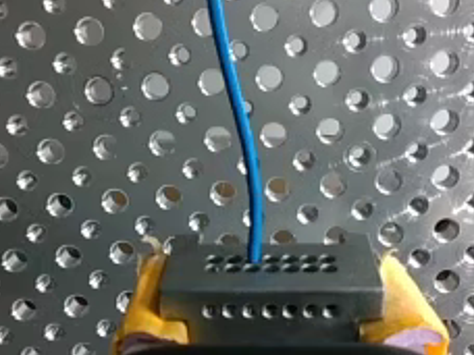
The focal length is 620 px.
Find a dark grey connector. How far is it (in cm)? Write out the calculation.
Location: (271, 270)
Edge pixels: (161, 289), (381, 289)
Apparent size = 381 - 161 = 220 px
True size ≈ 4.1 cm
Distance = focal length * true size / apparent size = 620 * 4.1 / 220 = 11.6 cm
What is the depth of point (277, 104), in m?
0.219
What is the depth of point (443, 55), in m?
0.216
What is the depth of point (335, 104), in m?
0.219
